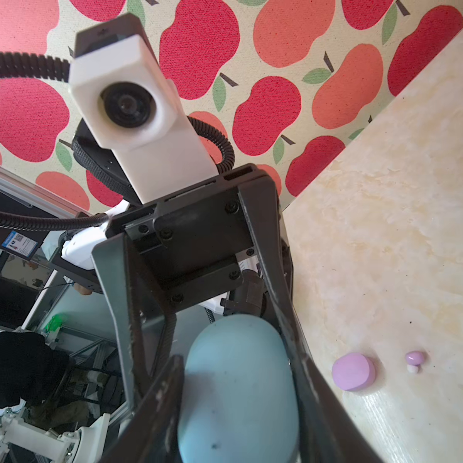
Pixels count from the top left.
How far does the closed lilac case lie from the point of view of this shot (centimetres)?
36.8

What's the closed lilac case's width (centimetres)?
6.2

